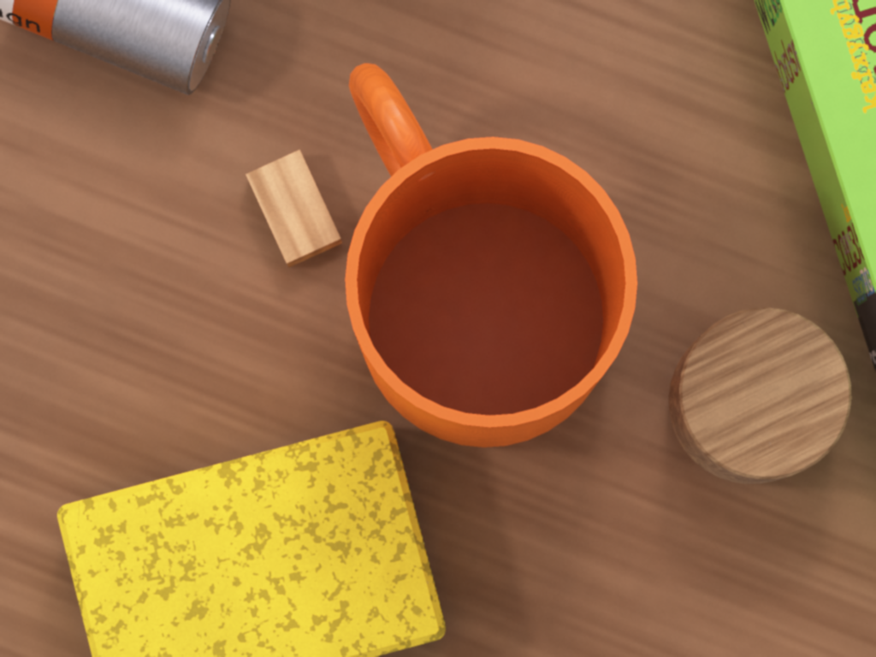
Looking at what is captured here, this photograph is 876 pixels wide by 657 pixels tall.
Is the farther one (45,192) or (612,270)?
(45,192)

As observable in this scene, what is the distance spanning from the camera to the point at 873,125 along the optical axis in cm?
74.5

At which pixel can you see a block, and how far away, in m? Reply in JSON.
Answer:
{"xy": [293, 208], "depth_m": 0.774}

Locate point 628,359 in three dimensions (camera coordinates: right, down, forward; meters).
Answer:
(0.057, 0.009, 0.780)

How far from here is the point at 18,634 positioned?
0.773 m

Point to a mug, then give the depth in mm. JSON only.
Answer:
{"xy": [483, 278], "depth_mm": 779}

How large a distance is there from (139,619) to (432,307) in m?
0.127

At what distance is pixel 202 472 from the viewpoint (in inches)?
29.34

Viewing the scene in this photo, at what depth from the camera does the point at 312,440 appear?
2.450 ft

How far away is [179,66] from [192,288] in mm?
68

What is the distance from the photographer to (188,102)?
78.8 centimetres

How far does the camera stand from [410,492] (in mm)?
758

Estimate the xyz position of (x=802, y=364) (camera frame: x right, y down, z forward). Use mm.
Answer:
(103, 10, 742)

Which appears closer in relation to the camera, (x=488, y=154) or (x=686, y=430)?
(x=488, y=154)

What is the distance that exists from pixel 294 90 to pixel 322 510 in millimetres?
132

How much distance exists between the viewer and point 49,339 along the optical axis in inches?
30.77

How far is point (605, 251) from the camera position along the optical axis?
2.369 ft

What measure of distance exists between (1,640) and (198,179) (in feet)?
0.488
